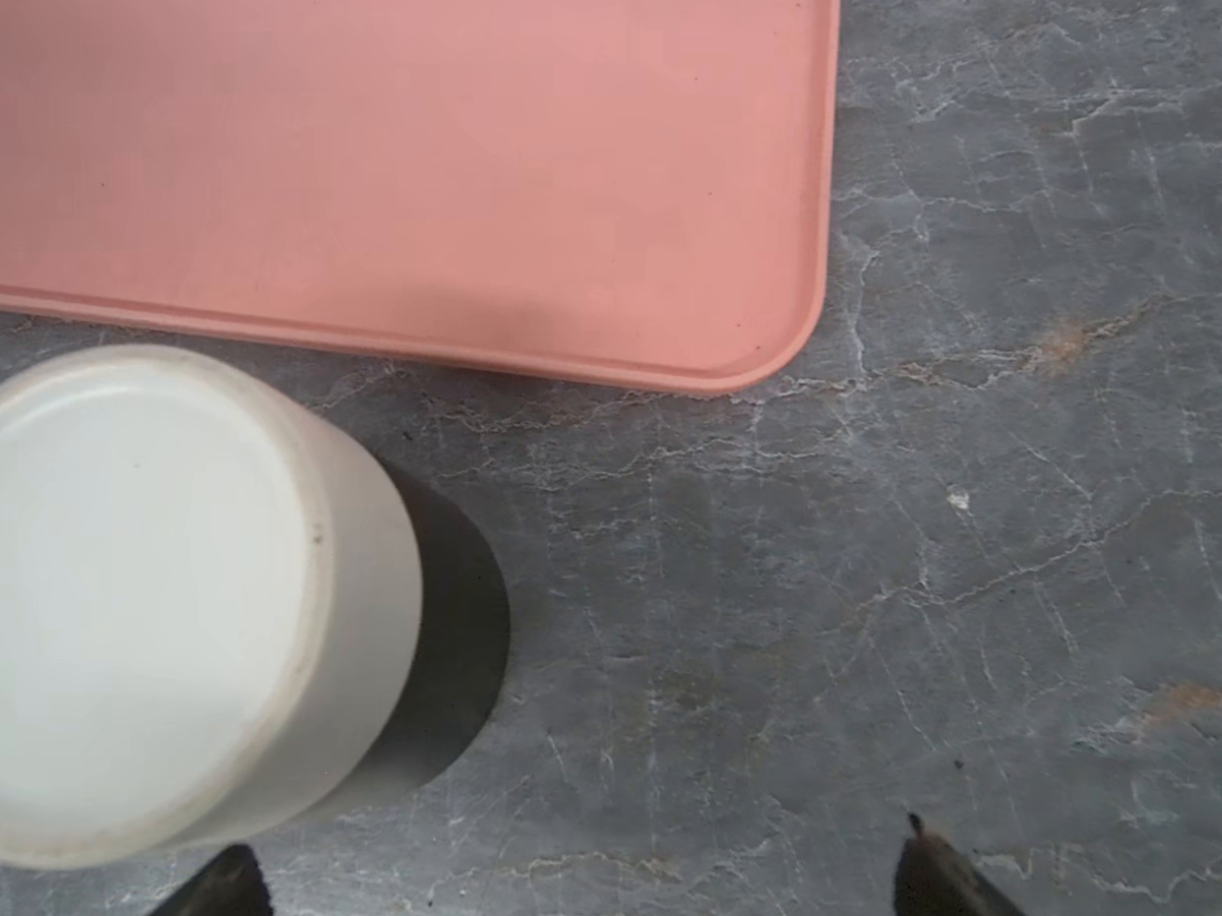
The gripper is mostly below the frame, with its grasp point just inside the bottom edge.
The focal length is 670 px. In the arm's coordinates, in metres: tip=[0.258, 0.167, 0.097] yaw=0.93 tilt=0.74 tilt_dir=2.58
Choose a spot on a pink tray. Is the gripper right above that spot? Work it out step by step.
Pink tray: pixel (484, 152)
Where the gripper would land: (594, 798)
Error right in the image ≈ -0.033 m
Error up in the image ≈ 0.188 m
Image right, in the arm's axes = (cos(yaw), sin(yaw)) = (cos(0.93), sin(0.93)) = (0.598, 0.802)
Image up, in the arm's axes = (-sin(yaw), cos(yaw)) = (-0.802, 0.598)
Move = error right × image right + error up × image up = -0.033 × (0.598, 0.802) + 0.188 × (-0.802, 0.598) = (-0.171, 0.086) m
Goal = tip + move = (0.258, 0.167) + (-0.171, 0.086) = (0.087, 0.253) m
Distance to move = √((-0.171)² + 0.086²) = 0.191 m
Lined up (within 0.02 m)? 0.191 ≥ 0.02, so no
